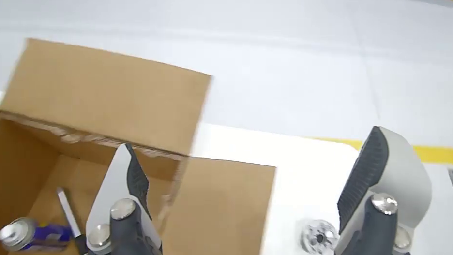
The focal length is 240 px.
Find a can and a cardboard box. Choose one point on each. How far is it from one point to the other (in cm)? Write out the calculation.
Can: pixel (23, 234), depth ≈ 30.9 cm
Cardboard box: pixel (73, 103), depth ≈ 31.9 cm
Offset in the image plane ≈ 19.1 cm
Depth offset = 31.9 - 30.9 = 1.0 cm
Straight-line distance = √(offset in the image plane² + depth offset²) = √(19.1² + 1.0²) = 19.1 cm
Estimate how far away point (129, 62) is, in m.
0.335
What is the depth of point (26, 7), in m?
1.481
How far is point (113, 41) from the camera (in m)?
1.384
